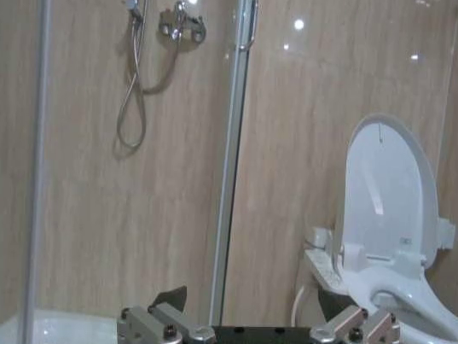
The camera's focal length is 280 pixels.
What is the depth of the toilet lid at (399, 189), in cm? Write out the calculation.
True span ≈ 37.9 cm
Opposite edges: (345, 180), (437, 197)
Span in the image = √((437 - 345)² + (197 - 180)²) = 94 px
Depth = focal length · true span / span in the image = 280 · 37.9 / 94 = 112.9 cm
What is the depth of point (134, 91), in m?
1.264
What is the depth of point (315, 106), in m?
1.394
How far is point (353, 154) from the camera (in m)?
1.145
